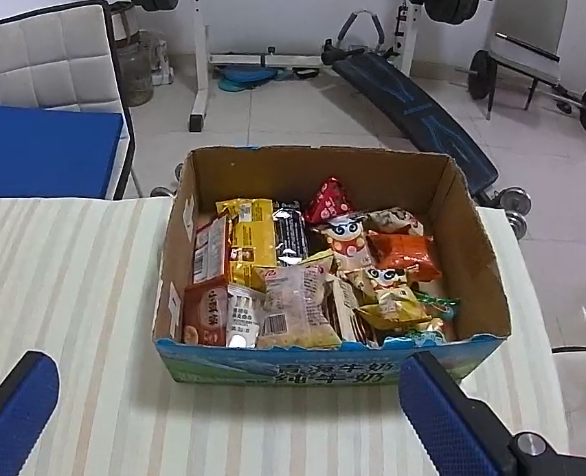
* **deeper object, the point at column 62, row 105 vs the point at column 295, row 261:** point at column 62, row 105
* **the point at column 43, row 451 or the point at column 111, row 53 farther away:** point at column 111, row 53
* **lens-to-point at column 435, row 426 distance (cm):** 10
* **the point at column 75, row 377 depth (cm):** 40
* **direct distance the point at column 380, row 327–the point at column 435, row 426 (cm):** 34
* **camera-to-point at column 380, row 327 distance (cm):** 43
* **distance the point at column 62, row 105 to the point at column 43, row 451 (cm):** 97
